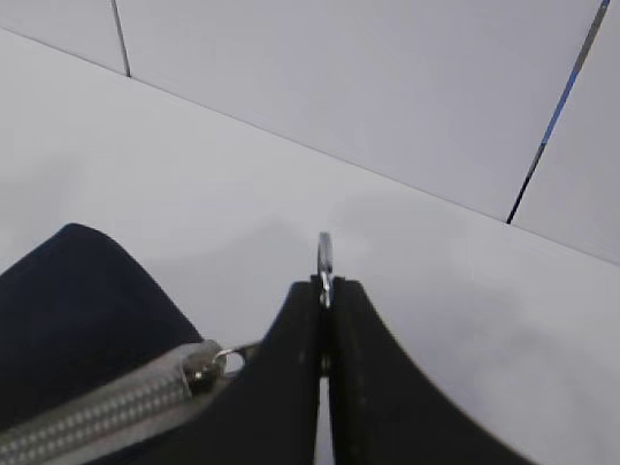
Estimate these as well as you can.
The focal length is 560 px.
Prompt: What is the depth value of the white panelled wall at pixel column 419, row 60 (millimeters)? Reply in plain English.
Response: The white panelled wall at pixel column 419, row 60 has a depth from the camera of 406 millimeters.

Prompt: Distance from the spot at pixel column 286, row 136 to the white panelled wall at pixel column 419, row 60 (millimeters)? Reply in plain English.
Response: The white panelled wall at pixel column 419, row 60 and the spot at pixel column 286, row 136 sit about 167 millimeters from each other.

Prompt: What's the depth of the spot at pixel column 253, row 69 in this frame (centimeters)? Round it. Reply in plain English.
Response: In this image, the depth of the spot at pixel column 253, row 69 is roughly 50 centimeters.

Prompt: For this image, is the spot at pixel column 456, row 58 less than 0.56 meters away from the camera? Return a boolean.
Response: true

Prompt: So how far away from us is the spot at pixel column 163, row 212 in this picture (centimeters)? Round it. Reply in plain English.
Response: The spot at pixel column 163, row 212 appears at a camera distance of 47 centimeters.

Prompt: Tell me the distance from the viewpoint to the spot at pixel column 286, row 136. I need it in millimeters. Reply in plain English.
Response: The spot at pixel column 286, row 136 has a depth from the camera of 533 millimeters.

